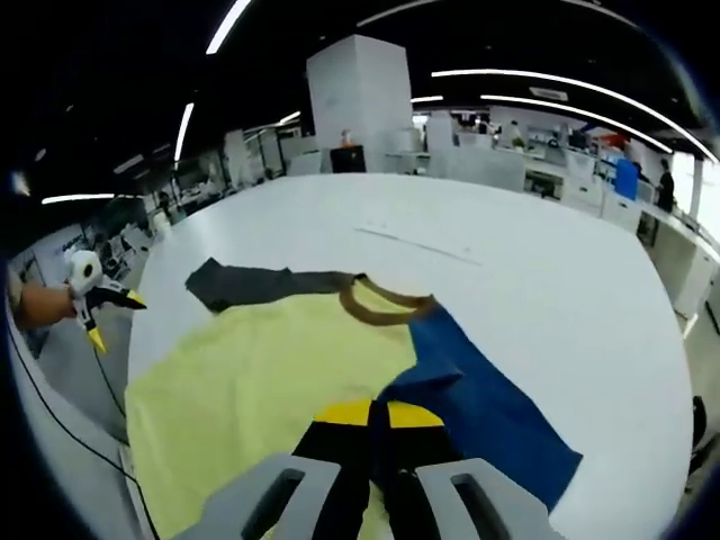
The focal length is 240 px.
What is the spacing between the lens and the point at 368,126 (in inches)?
99.39

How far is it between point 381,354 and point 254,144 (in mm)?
5649

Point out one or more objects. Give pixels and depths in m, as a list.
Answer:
- white pillar [360, 96]: 2.305 m
- blue sleeve [484, 405]: 0.158 m

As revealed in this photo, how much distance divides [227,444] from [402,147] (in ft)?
9.537

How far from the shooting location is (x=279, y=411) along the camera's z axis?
0.179 meters

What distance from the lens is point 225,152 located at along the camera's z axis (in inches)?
151.36

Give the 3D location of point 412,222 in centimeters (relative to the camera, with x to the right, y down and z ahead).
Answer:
(9.4, -14.4, 51.3)

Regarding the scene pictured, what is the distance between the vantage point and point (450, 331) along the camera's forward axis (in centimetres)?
23.8

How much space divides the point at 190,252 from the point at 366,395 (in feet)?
2.452

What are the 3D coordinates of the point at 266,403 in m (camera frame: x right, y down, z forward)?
(-0.096, 0.108, 0.186)

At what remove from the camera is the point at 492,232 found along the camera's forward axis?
1.439 ft

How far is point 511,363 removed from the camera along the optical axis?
0.663ft

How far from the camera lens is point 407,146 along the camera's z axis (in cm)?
236.3

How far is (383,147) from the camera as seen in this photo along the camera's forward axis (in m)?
2.746

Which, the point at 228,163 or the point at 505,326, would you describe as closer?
the point at 505,326

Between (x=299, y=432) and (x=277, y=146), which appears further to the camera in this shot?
(x=277, y=146)

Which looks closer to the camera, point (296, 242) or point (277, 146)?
point (296, 242)
